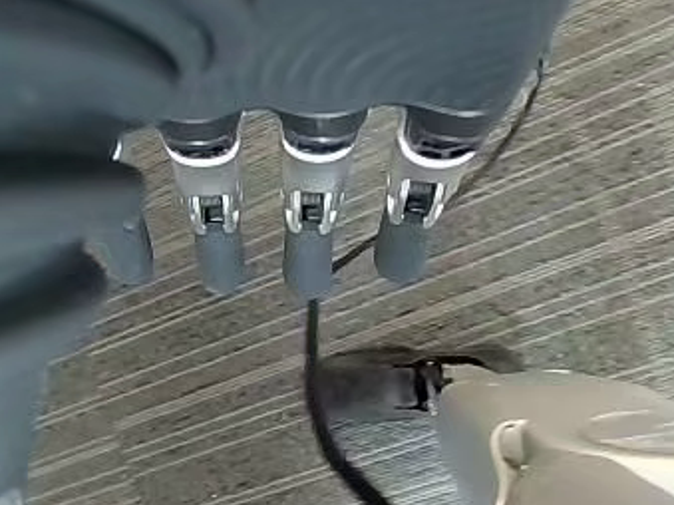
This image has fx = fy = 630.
Of the surface at (559, 263) and the surface at (500, 42), the shallower in depth is the surface at (500, 42).
The distance from the camera to the surface at (132, 468) is fifty-seven centimetres.
From the lens, the surface at (162, 442) is about fifty-seven centimetres away.
The surface at (124, 414) lies at roughly fifty-eight centimetres from the camera.
Looking through the camera, the surface at (281, 20) is about eight centimetres away.
